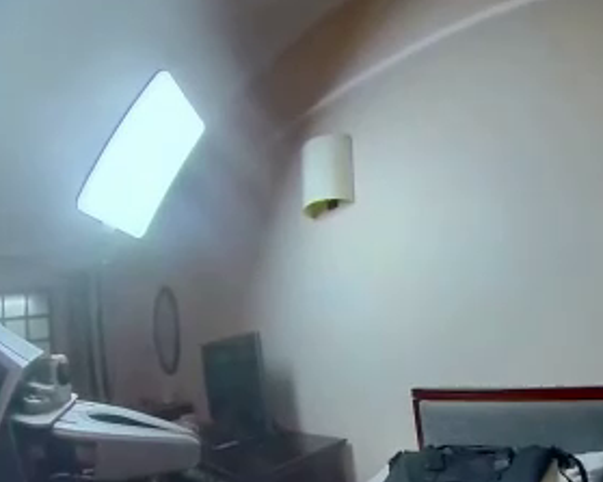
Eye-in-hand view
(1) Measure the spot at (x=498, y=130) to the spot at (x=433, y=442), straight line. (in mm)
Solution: Around 993 mm.
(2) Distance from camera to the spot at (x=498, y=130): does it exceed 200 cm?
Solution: No
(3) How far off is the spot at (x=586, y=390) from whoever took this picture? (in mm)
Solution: Approximately 512 mm.
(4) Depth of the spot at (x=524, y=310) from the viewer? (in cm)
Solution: The depth is 70.9 cm.
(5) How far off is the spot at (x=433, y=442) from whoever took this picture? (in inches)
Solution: 31.7 in.
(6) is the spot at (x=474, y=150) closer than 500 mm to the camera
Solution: No
